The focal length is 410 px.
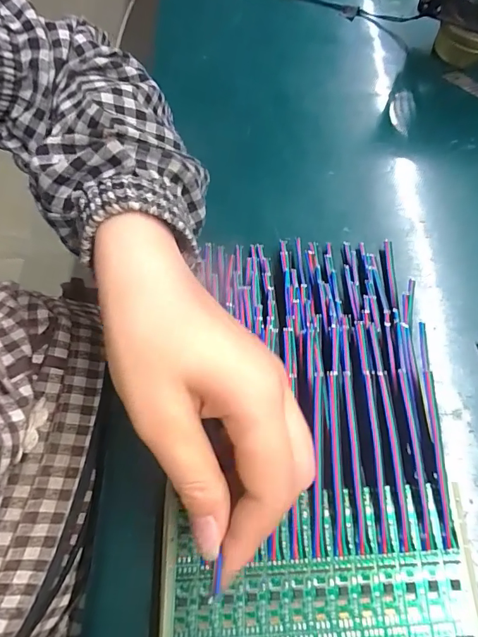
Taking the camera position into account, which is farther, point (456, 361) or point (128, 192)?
point (456, 361)

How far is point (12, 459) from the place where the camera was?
26.1 centimetres

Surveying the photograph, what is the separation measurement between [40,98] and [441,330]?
30.1cm

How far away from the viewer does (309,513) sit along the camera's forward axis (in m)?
0.235

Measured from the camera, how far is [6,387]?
28.0 cm

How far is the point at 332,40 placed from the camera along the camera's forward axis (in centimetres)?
37.9

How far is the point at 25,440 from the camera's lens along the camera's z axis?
0.271 meters

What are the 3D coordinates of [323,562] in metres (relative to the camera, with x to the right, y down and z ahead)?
(0.048, 0.131, 0.228)

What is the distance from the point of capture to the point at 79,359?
33.3 centimetres

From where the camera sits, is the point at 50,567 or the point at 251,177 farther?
the point at 251,177

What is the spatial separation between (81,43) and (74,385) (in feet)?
0.762

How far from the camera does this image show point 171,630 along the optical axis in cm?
22.7

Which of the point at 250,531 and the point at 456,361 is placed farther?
the point at 456,361

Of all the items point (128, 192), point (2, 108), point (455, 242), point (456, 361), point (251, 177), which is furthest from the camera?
point (251, 177)

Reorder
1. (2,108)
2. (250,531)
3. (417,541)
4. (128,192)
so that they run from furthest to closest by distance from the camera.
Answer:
(2,108) > (417,541) > (128,192) > (250,531)

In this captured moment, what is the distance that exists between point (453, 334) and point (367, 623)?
0.599 ft

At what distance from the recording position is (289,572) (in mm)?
229

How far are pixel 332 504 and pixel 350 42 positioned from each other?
1.359ft

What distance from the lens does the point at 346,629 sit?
0.714 feet

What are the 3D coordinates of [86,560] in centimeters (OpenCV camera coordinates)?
(-10.2, 16.5, 31.1)

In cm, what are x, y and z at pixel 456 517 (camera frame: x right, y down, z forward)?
(12.4, 11.2, 22.6)

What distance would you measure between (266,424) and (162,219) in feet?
0.367

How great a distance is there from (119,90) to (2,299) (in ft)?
0.599
